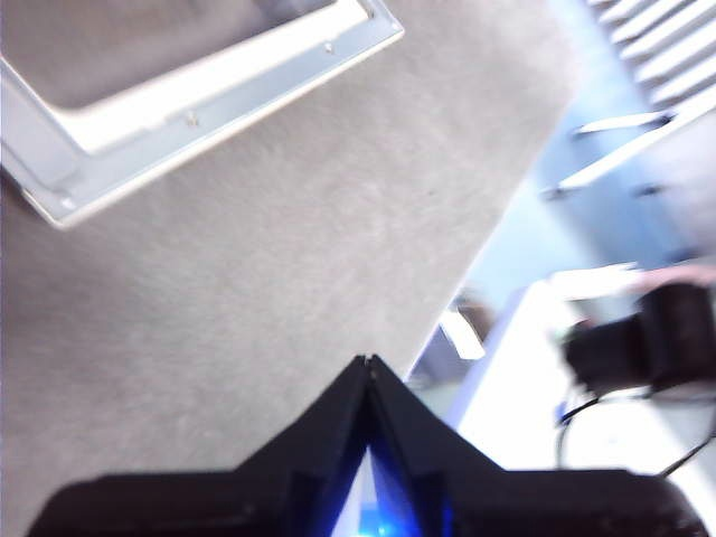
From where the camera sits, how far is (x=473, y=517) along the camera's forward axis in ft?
0.17

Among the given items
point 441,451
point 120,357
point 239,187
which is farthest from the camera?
point 239,187

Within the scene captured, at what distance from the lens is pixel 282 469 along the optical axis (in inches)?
3.09

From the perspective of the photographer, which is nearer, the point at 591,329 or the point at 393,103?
the point at 393,103

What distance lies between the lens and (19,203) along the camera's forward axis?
0.780 ft

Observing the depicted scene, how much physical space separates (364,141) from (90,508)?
35.9 centimetres

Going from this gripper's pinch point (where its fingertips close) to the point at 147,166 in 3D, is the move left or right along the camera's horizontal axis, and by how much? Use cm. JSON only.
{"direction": "left", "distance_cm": 10.0}

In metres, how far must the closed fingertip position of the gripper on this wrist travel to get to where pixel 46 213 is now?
0.16

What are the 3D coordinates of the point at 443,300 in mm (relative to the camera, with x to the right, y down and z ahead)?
(60, 24, 396)

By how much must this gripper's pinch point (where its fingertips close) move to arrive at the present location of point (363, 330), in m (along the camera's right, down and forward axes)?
(-0.003, 0.012, 0.216)

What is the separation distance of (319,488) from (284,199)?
0.27m

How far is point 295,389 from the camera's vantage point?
297 millimetres

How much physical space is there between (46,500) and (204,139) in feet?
0.57

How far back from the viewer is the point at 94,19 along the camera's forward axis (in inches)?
11.18

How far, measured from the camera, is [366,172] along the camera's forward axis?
1.251 ft

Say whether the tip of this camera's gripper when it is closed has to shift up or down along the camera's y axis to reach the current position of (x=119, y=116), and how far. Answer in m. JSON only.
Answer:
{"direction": "up", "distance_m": 0.099}

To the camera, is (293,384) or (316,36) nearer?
(293,384)

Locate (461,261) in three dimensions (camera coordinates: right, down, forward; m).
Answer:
(0.079, -0.007, 0.421)

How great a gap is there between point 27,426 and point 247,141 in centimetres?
19.6

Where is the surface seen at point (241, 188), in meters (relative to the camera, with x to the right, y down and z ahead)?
(-0.077, -0.050, 0.312)

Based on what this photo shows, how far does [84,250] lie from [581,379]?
0.41 metres

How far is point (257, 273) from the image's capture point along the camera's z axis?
0.30m

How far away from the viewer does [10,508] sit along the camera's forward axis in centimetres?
20.4

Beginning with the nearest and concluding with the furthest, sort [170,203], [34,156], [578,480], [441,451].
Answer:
1. [578,480]
2. [441,451]
3. [34,156]
4. [170,203]

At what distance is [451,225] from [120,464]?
295 millimetres

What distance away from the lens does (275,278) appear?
0.31 m

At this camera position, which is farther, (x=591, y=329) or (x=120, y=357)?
(x=591, y=329)
